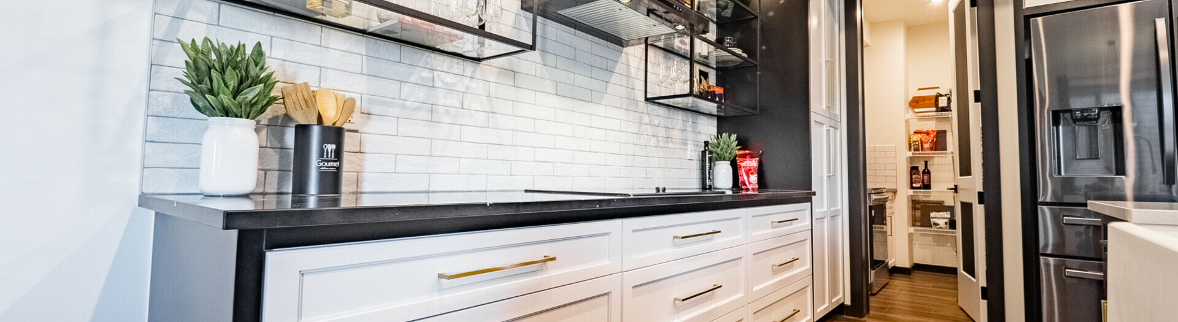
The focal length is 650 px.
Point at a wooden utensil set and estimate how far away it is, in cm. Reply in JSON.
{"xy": [317, 105], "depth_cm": 155.4}
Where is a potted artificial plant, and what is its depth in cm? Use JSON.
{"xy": [227, 111], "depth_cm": 139.7}
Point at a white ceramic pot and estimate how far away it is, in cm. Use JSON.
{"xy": [229, 157], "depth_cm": 137.6}
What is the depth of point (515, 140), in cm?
225.1
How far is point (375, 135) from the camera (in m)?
1.81
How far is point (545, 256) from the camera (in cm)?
156.0
